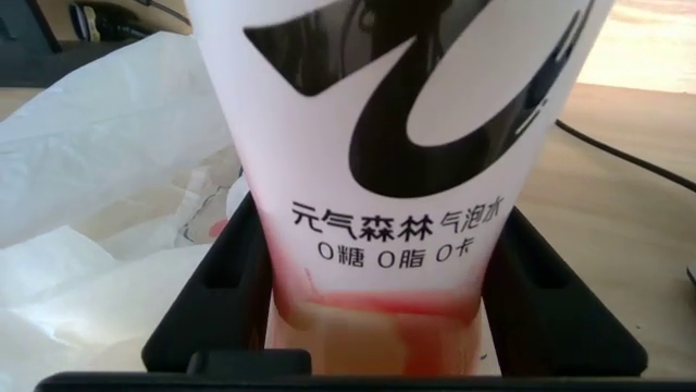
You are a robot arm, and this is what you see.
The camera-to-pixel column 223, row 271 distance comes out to 3.4 inches.
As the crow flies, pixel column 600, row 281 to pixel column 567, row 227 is 1.7 inches.
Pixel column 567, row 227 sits 8.5 inches from the camera.
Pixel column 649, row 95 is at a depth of 15.7 inches.
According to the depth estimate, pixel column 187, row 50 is 8.6 inches from the camera.
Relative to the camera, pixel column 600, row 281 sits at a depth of 7.1 inches.
